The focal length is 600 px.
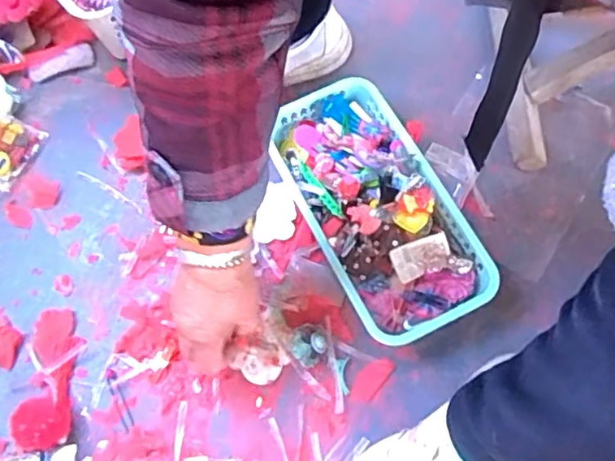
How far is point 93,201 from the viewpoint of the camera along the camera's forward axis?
64.0cm

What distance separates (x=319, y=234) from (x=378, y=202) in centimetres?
6.5

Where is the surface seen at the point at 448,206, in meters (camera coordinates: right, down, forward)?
(0.134, -0.023, 0.572)

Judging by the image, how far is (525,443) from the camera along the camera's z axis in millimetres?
349

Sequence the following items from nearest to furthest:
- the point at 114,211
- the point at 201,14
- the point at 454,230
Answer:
the point at 201,14 → the point at 454,230 → the point at 114,211

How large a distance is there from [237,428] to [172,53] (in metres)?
0.346

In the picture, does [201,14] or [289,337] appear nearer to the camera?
[201,14]

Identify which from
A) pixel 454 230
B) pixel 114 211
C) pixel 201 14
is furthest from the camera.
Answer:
pixel 114 211

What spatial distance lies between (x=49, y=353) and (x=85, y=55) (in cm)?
35.2

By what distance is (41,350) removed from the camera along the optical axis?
1.878 ft

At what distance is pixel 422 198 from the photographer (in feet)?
1.834

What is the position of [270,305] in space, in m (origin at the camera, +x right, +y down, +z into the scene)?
(-0.035, 0.072, 0.573)

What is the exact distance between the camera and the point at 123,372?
1.845 feet

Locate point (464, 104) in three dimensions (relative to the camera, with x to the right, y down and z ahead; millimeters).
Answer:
(173, -139, 662)

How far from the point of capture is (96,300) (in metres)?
0.592

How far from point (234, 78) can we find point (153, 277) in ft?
1.000

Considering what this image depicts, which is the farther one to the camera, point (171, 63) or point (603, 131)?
point (603, 131)

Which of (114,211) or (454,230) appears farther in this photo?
(114,211)

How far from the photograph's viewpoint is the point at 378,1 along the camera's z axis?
28.44 inches

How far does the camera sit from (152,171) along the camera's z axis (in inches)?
16.02

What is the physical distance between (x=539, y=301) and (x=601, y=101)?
0.811 feet

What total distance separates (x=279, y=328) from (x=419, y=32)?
390mm

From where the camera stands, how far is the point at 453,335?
0.568 metres
